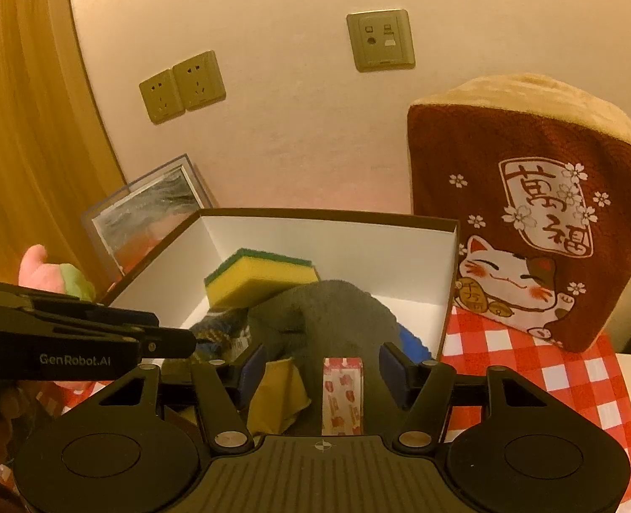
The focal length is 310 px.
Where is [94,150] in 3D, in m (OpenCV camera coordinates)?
(-0.449, -0.222, 0.497)

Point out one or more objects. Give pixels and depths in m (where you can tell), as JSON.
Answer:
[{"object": "grey cloth", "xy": [331, 314], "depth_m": 0.280}, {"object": "yellow-green sponge", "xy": [260, 280], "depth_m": 0.295}, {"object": "red-printed plaster strip", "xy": [341, 394], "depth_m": 0.229}, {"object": "framed mirror", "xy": [150, 209]}, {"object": "mustard pouch", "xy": [277, 390], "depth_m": 0.241}, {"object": "brown cat cushion", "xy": [533, 218], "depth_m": 0.213}]

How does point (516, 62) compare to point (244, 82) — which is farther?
point (244, 82)

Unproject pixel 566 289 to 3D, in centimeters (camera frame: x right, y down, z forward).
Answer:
(22.3, 2.6, 21.3)

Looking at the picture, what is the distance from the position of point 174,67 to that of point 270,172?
26.2 centimetres

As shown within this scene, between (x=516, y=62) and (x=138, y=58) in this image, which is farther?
(x=138, y=58)

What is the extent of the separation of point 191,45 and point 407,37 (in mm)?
334

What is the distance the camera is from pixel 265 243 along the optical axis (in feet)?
1.310

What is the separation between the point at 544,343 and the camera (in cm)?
25.7

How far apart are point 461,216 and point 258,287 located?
0.206 meters

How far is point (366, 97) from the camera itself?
1.350ft

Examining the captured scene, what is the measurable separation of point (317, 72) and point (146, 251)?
15.56 inches

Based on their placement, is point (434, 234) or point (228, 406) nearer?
point (228, 406)

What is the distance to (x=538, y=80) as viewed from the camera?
0.250 metres

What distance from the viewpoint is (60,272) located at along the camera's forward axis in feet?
1.165

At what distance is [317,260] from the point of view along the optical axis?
0.378m

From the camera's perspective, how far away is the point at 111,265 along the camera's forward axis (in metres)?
0.447

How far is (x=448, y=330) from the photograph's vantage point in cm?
31.1
